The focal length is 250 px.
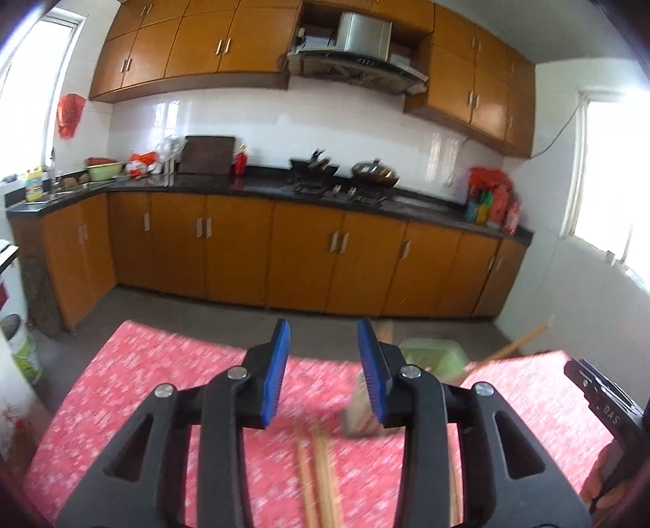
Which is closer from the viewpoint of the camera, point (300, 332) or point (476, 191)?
point (300, 332)

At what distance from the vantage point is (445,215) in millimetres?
1589

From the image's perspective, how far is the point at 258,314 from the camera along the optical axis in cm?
152.9

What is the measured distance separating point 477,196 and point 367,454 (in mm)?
2124

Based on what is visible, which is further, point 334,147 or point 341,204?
point 334,147

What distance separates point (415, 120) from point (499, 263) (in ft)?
4.171

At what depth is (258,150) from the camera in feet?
5.388

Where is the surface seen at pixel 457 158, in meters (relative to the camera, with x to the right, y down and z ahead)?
(1.134, -0.909, 1.771)

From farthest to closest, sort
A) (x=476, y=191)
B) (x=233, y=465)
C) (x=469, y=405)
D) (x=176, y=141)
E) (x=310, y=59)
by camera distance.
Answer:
(x=476, y=191), (x=176, y=141), (x=310, y=59), (x=469, y=405), (x=233, y=465)

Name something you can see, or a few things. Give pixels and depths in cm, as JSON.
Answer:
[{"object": "pale green perforated utensil holder", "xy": [431, 358], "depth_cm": 29.7}, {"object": "red flowered cloth", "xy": [142, 390], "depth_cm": 27.5}]

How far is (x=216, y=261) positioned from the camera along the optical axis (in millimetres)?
1365

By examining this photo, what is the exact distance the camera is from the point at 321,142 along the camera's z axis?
1.663 meters

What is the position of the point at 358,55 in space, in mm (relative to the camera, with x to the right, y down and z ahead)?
(195, -1186, 1031)

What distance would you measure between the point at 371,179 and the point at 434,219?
0.457 meters

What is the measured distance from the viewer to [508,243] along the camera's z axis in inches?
58.15

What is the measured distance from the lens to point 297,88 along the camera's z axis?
4.845 ft

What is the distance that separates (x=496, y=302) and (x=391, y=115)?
1.720 metres

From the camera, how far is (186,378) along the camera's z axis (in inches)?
12.87
